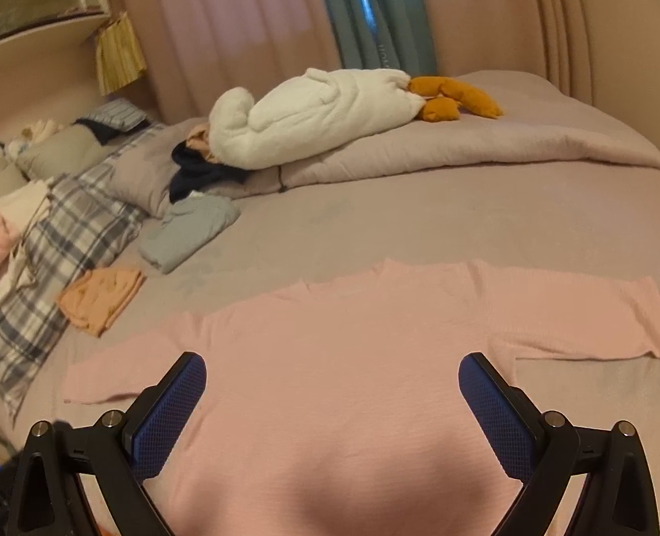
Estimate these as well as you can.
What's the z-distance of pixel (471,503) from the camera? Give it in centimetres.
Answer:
16.8
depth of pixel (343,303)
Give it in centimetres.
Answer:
38.0
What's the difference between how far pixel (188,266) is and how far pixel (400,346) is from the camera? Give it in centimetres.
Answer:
25.3
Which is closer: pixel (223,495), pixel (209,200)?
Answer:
pixel (223,495)
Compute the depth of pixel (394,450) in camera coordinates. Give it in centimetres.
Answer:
22.6
